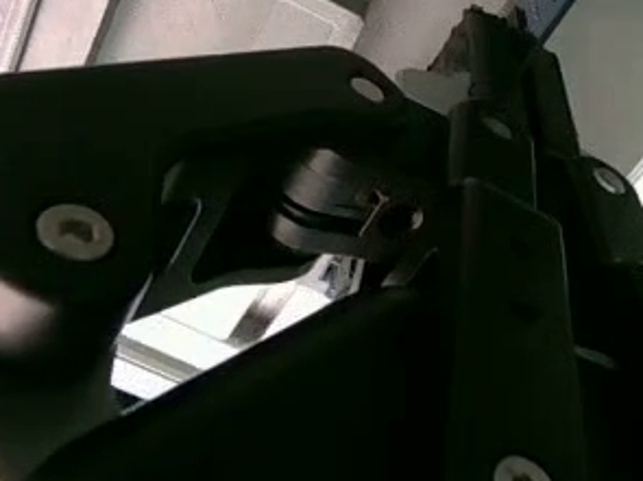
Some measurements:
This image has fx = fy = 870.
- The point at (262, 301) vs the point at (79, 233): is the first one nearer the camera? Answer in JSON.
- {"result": false}
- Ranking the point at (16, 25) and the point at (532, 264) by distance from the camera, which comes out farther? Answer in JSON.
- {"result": "point at (16, 25)"}
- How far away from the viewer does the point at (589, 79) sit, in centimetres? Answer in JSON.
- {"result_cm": 18.2}
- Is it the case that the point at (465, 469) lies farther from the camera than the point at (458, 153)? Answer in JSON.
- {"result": false}
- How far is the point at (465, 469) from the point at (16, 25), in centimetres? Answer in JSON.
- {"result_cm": 14.9}
